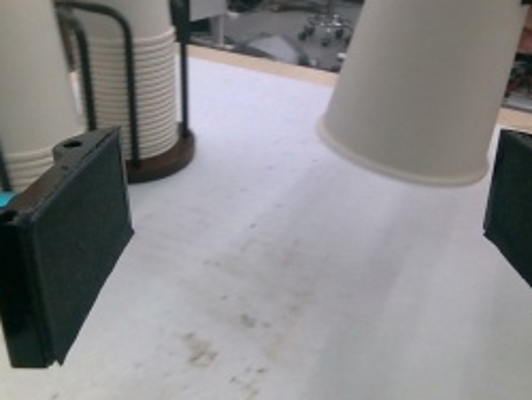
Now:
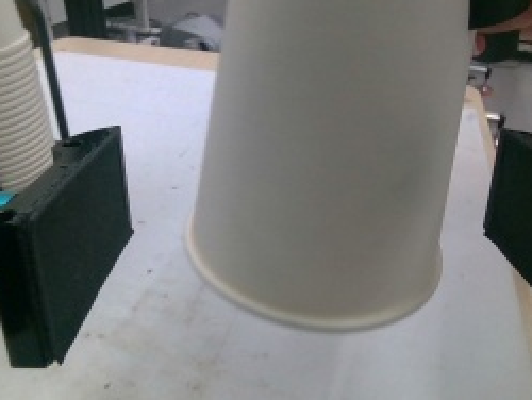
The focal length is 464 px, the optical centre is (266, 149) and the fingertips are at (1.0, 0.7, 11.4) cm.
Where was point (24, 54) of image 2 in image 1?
[170, 43]
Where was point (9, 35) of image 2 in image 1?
[163, 26]
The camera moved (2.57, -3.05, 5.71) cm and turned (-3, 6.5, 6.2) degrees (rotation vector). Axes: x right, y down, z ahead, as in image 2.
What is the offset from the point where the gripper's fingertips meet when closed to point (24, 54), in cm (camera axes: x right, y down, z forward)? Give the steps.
In image 1: (170, 43)
Lens distortion: small
With the camera's turn undone = (170, 43) rotated by (3, -6.5, -6.2) degrees = (99, 28)
Parallax in x = 99 - 24 = 75 px
Pixels from centre = 99 - 266 = -167 px
Depth = (focal length * move right - pixels from centre * move ahead) / parallax = (464 * 2.57 - (-167) * 5.71) / 75 = (1192.48 - (-953.57)) / 75 = 2146.05 / 75 = 28.6 cm
Right of the camera: about -15.1 cm
Down from the camera: about -5.9 cm
From the fingertips = (right, down, depth) - fingertips = (-15.1, -5.9, 28.6) - (1.0, 0.7, 11.4) = (-16.1, -6.6, 17.2) cm
Between the fingers? no
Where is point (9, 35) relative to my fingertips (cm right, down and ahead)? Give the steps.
In image 1: (163, 26)
Lens distortion: small
With the camera's turn undone = (163, 26) rotated by (3, -6.5, -6.2) degrees = (89, 10)
Parallax in x = 89 - 9 = 80 px
Pixels from centre = 89 - 266 = -177 px
Depth = (focal length * move right - pixels from centre * move ahead) / parallax = (464 * 2.57 - (-177) * 5.71) / 80 = (1192.48 - (-1010.67)) / 80 = 2203.15 / 80 = 27.5 cm
Right of the camera: about -15.4 cm
Down from the camera: about -6.8 cm
From the fingertips = (right, down, depth) - fingertips = (-15.4, -6.8, 27.5) - (1.0, 0.7, 11.4) = (-16.4, -7.5, 16.1) cm
Between the fingers? no
